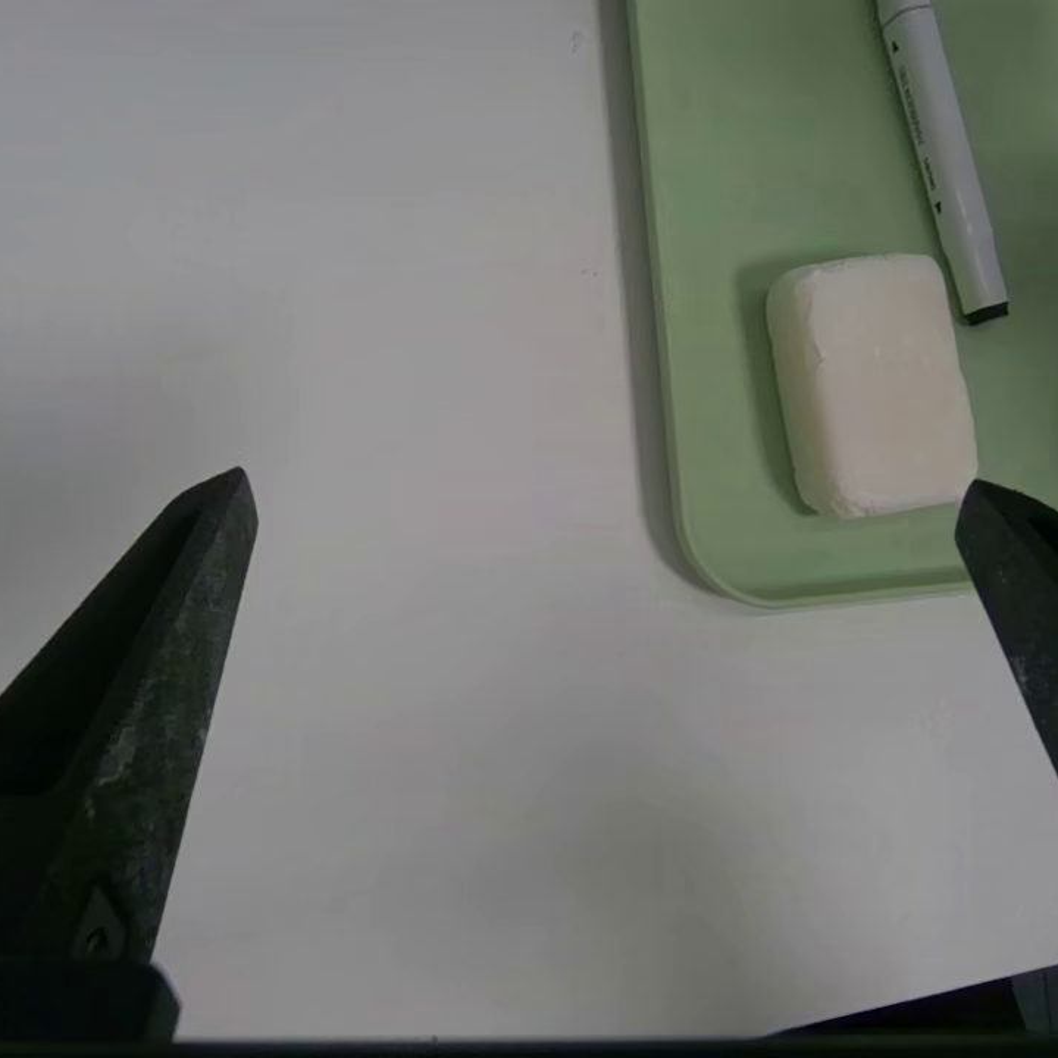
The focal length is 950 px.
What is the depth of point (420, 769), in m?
0.29
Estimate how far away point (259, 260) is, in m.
0.29
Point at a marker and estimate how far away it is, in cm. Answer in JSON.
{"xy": [979, 284], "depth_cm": 34.0}
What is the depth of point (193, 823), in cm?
27.3
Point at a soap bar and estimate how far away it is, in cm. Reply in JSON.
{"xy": [875, 398], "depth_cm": 30.9}
